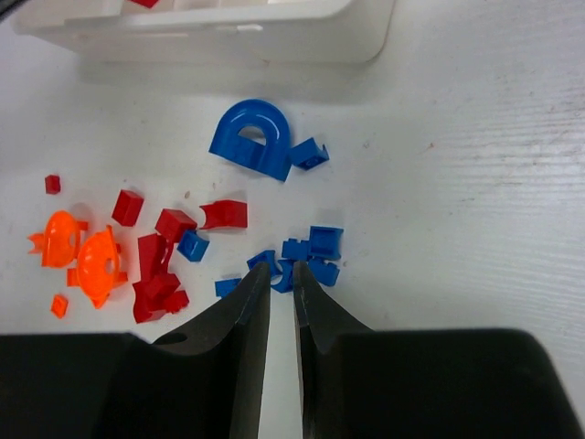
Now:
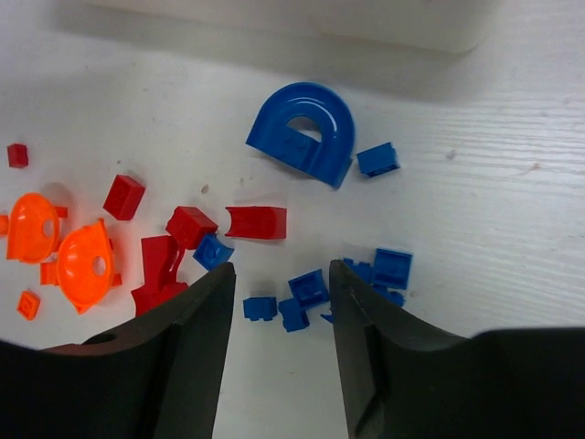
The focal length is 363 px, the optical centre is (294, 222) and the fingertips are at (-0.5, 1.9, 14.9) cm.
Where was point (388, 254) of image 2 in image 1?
[319, 230]
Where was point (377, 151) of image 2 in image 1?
[302, 146]
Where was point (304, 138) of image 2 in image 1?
[250, 142]
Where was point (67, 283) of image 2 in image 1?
[86, 283]
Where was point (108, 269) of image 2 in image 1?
[116, 268]
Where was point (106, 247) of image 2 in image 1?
[113, 249]
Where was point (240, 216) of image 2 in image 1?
[212, 212]
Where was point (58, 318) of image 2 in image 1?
[81, 314]
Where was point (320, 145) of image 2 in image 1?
[265, 148]
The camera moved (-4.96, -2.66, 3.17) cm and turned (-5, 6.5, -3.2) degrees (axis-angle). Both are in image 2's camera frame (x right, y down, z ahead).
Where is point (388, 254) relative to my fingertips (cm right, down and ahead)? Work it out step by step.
Same point in image 1: (319, 230)
Lens distortion: small
Without the rotation = (319, 230) rotated by (5, -6.5, 3.2) degrees = (278, 199)
Disparity in x = 278 - 388 = -110 px
Pixels from centre = 278 - 294 = -16 px
Depth = (focal length · move right - pixels from centre · move ahead) / disparity = (363 · (-4.96) - (-16) · 3.17) / (-110) = (-1800.48 - (-50.72)) / (-110) = -1749.76 / (-110) = 15.9 cm
Right of the camera = (x - centre x) · depth / focal length = (388 - 294) · 15.9 / 363 = 4.1 cm
Down from the camera = (y - centre y) · depth / focal length = (254 - 222) · 15.9 / 363 = 1.4 cm
From the fingertips = (right, down, depth) - fingertips = (4.1, 1.4, 15.9) - (-0.5, 1.9, 14.9) = (4.6, -0.5, 1.0) cm
Would the fingertips close on that exact spot? maybe
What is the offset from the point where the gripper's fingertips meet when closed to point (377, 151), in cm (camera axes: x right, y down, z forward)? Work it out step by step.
Same point in image 1: (302, 146)
Lens distortion: small
Without the rotation = (302, 146) rotated by (5, -6.5, 3.2) degrees = (266, 111)
Disparity in x = 266 - 377 = -111 px
Pixels from centre = 266 - 294 = -28 px
Depth = (focal length · move right - pixels from centre · move ahead) / disparity = (363 · (-4.96) - (-28) · 3.17) / (-111) = (-1800.48 - (-88.76)) / (-111) = -1711.72 / (-111) = 15.4 cm
Right of the camera = (x - centre x) · depth / focal length = (377 - 294) · 15.4 / 363 = 3.5 cm
Down from the camera = (y - centre y) · depth / focal length = (151 - 222) · 15.4 / 363 = -3.0 cm
From the fingertips = (right, down, depth) - fingertips = (3.5, -3.0, 15.4) - (-0.5, 1.9, 14.9) = (4.0, -4.9, 0.5) cm
Would the fingertips close on that exact spot? no
